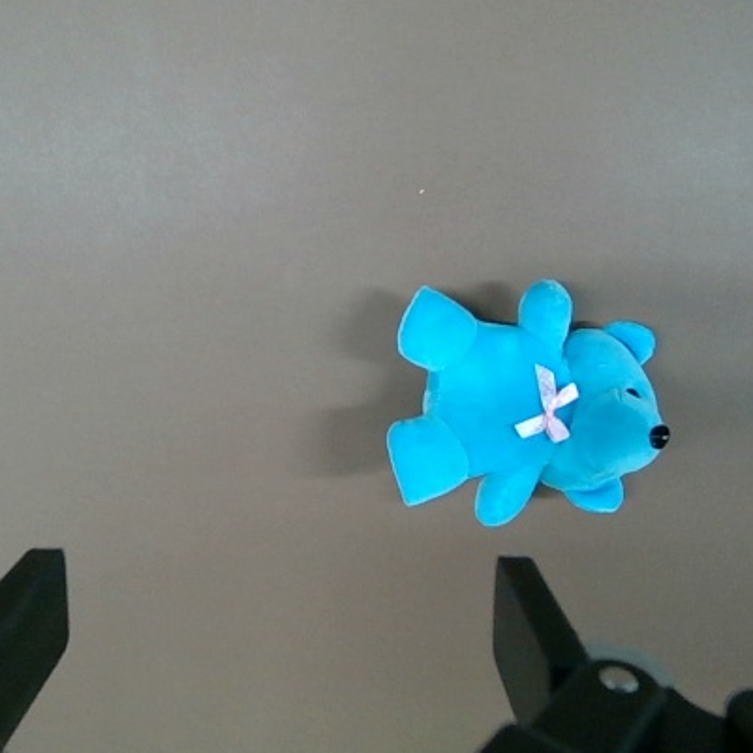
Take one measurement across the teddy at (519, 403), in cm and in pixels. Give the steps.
Physical span ≈ 15.9 cm
Edge pixels: (423, 408), (656, 397)
Span in pixels = sqrt((656 - 423)^2 + (408 - 397)^2) = 233 px
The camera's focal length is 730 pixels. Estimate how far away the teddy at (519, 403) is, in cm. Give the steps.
Depth = focal length * physical span / span in pixels = 730 * 15.9 / 233 = 49.8 cm
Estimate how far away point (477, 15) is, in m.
0.508
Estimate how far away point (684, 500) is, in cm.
55.5
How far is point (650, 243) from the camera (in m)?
0.527
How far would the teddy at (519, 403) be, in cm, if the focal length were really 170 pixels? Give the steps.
Depth = focal length * physical span / span in pixels = 170 * 15.9 / 233 = 11.6 cm
